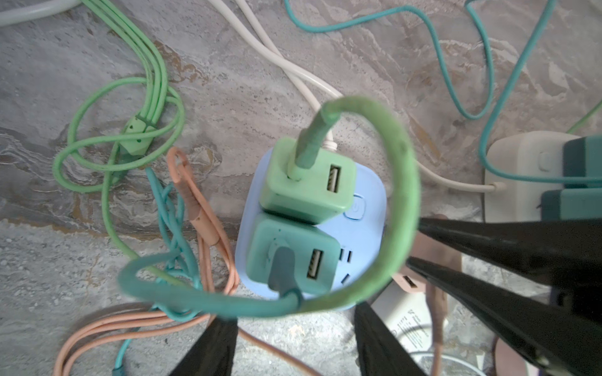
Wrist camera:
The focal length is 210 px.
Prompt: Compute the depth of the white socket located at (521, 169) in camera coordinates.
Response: 18.4 centimetres

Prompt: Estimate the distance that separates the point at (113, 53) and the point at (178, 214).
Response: 11.8 centimetres

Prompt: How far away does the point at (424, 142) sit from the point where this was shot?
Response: 19.9 centimetres

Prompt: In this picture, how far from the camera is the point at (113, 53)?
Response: 14.7 centimetres

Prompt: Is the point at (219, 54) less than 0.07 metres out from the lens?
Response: no

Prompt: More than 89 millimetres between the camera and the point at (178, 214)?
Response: yes

